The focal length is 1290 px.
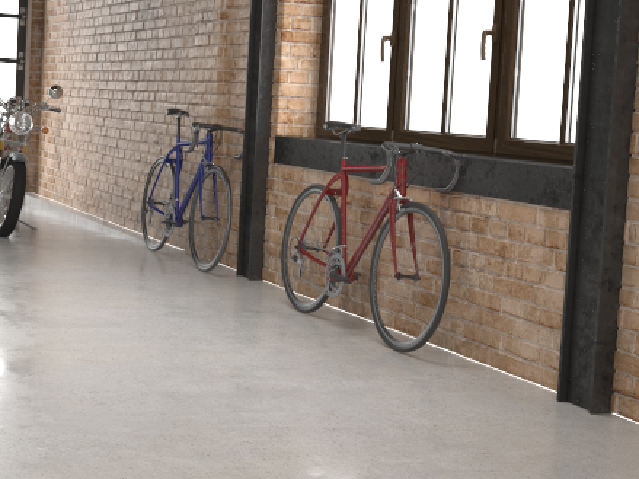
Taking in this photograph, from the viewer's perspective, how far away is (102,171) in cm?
1141

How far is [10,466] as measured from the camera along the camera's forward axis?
381cm

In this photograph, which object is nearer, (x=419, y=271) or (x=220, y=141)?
(x=419, y=271)

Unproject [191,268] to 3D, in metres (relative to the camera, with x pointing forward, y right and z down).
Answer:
(8.49, -0.85, 0.19)

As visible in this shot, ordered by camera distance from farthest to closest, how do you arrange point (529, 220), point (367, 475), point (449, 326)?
point (449, 326) → point (529, 220) → point (367, 475)

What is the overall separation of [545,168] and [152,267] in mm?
3640

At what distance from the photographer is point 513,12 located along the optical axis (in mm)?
6124

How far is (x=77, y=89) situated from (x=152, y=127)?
7.66ft

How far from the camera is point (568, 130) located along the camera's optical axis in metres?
5.78

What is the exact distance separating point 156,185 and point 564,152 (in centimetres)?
485

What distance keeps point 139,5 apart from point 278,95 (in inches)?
119

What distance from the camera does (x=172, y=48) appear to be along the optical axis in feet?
32.0

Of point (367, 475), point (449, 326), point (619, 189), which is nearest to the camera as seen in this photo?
point (367, 475)

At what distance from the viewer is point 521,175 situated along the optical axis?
5600 millimetres

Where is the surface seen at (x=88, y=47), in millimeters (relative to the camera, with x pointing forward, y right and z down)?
(11890, -2164, -1801)

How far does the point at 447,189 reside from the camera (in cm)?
611

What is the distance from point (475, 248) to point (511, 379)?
2.15 feet

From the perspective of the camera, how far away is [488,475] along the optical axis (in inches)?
162

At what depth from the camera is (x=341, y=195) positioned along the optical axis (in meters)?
6.68

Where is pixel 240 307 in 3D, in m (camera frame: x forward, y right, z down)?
(7.02, -0.43, 0.37)

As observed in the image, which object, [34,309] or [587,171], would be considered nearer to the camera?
[587,171]

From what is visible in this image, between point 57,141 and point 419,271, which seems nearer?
point 419,271

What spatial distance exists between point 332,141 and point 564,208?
220 centimetres
